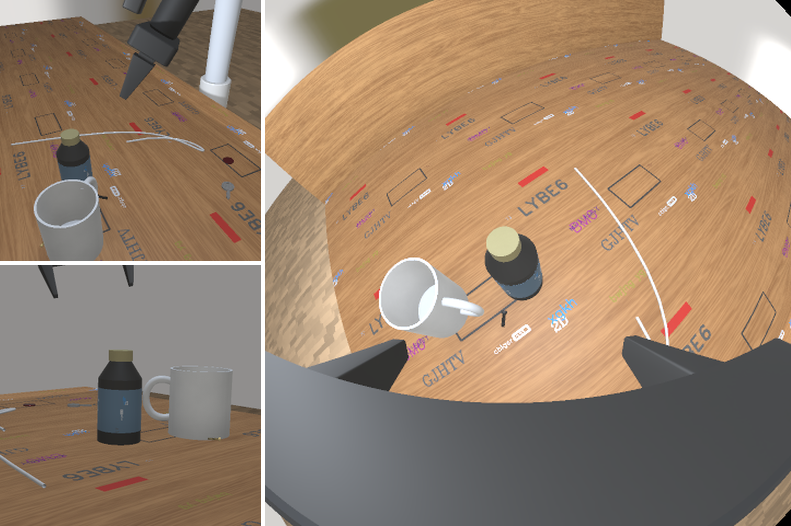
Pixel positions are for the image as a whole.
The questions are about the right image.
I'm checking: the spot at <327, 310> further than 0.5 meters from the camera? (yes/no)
yes
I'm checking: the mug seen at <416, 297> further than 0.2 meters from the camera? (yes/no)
yes
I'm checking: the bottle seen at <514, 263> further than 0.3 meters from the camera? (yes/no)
no
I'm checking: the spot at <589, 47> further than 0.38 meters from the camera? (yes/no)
yes
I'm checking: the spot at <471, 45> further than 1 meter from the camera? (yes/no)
no
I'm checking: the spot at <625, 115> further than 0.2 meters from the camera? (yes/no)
yes
